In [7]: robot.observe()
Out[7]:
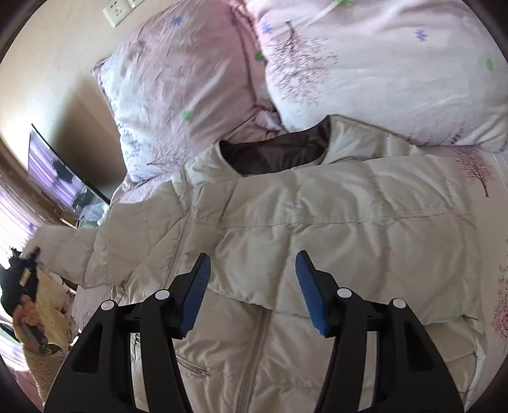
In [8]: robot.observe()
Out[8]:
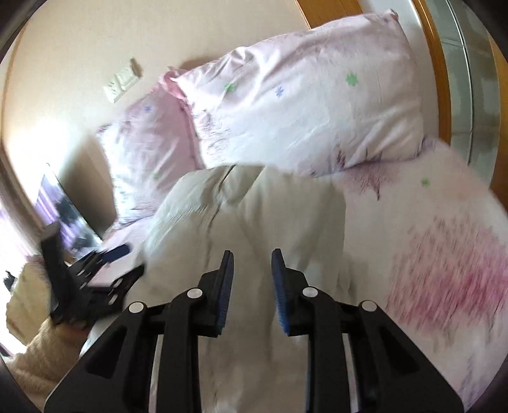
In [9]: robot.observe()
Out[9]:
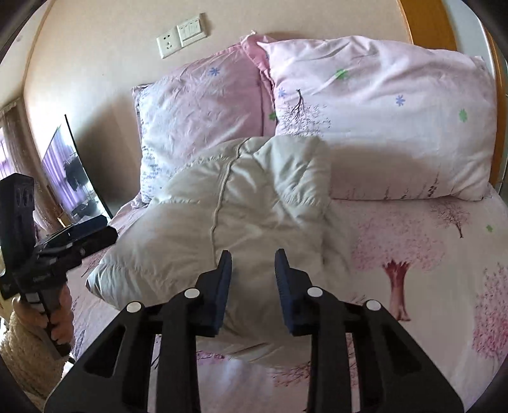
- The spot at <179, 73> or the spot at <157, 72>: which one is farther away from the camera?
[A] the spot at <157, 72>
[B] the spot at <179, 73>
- [A]
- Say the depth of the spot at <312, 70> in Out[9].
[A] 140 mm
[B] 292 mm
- [B]
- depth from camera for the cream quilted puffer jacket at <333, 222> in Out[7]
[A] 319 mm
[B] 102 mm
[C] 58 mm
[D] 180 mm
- [D]
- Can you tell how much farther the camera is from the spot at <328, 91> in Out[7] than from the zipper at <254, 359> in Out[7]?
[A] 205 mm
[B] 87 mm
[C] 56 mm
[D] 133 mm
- [B]
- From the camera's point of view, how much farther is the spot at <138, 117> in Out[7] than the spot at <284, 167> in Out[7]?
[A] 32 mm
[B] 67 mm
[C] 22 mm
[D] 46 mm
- [B]
